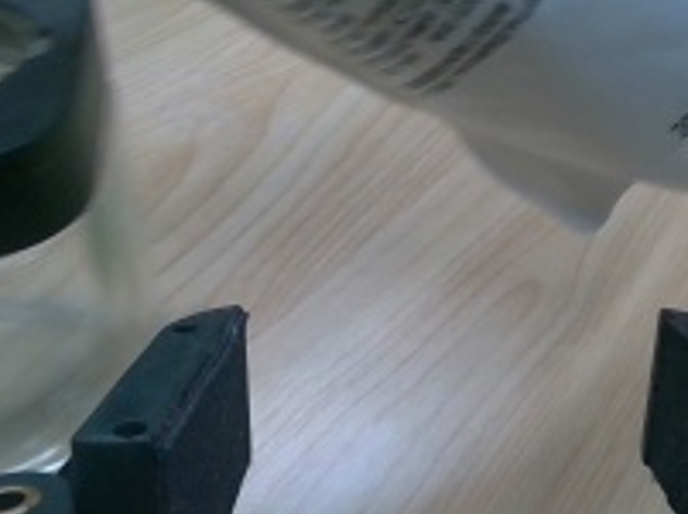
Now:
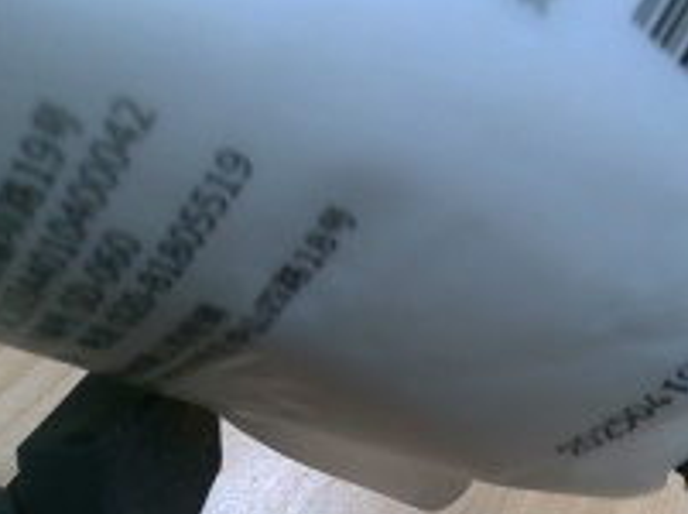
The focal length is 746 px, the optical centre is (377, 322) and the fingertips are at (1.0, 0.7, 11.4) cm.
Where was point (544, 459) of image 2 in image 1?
[664, 142]
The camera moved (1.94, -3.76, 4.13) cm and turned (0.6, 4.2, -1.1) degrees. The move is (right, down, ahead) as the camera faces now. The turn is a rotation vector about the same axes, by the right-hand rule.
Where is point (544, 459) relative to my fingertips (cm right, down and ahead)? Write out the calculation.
In image 1: (664, 142)
Lens distortion: small
With the camera's turn undone = (664, 142) rotated by (-0.6, -4.2, 1.1) degrees = (605, 160)
Shift in y = 160 - 459 = -299 px
Pixels from centre = 160 - 322 = -162 px
Depth = (focal length · move down - pixels from centre · move ahead) / shift = (746 · (-3.76) - (-162) · 4.13) / (-299) = (-2804.96 - (-669.06)) / (-299) = -2135.9 / (-299) = 7.1 cm
Right of the camera = (x - centre x) · depth / focal length = (544 - 377) · 7.1 / 746 = 1.6 cm
Down from the camera = (y - centre y) · depth / focal length = (459 - 322) · 7.1 / 746 = 1.3 cm
Offset = (right, down, depth) - fingertips = (1.6, 1.3, 7.1) - (1.0, 0.7, 11.4) = (0.6, 0.6, -4.3) cm
If I closed now, would that point be between the fingertips? maybe
